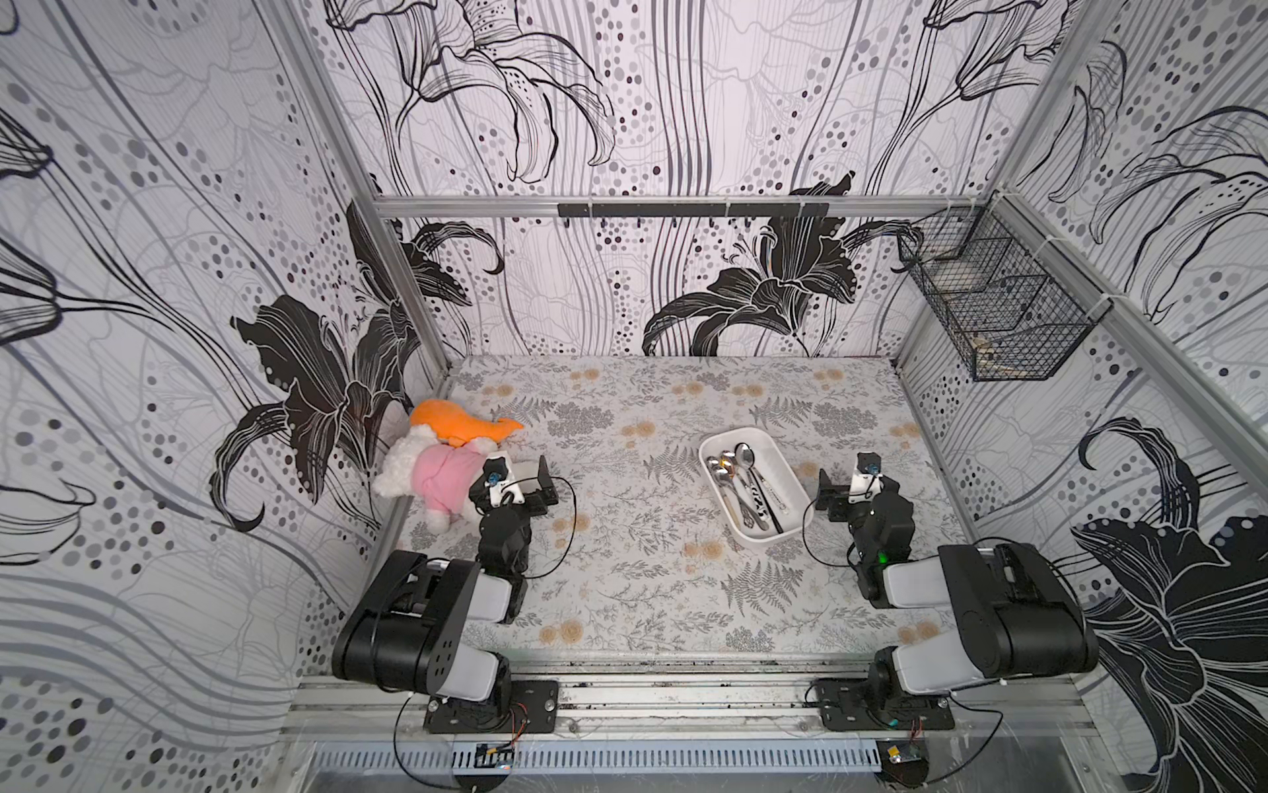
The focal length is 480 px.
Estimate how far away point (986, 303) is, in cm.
91.5
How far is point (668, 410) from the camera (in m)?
1.15
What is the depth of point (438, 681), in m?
0.47
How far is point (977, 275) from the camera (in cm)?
91.9
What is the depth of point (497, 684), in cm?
66.4
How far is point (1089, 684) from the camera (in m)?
0.74
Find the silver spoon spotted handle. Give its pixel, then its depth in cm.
(757, 501), 95.8 cm
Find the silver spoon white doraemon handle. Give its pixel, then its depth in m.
(718, 472), 0.999 m
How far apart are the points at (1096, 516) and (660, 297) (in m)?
0.88
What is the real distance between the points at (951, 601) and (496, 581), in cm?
53.7
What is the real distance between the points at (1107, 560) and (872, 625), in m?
0.35
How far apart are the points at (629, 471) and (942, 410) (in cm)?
74.0
